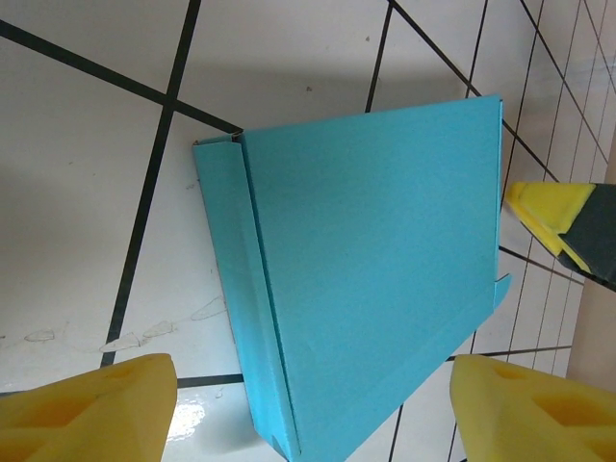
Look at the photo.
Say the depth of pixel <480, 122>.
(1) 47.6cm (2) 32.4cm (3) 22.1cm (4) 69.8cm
(3) 22.1cm

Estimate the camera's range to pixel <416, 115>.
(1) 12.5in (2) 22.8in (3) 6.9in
(3) 6.9in

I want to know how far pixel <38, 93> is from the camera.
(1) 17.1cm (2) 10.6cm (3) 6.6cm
(2) 10.6cm

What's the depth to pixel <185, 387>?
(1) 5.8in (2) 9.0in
(1) 5.8in

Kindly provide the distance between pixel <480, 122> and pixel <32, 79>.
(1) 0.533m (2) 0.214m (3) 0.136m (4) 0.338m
(2) 0.214m

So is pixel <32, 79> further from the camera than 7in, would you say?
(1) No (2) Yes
(1) No

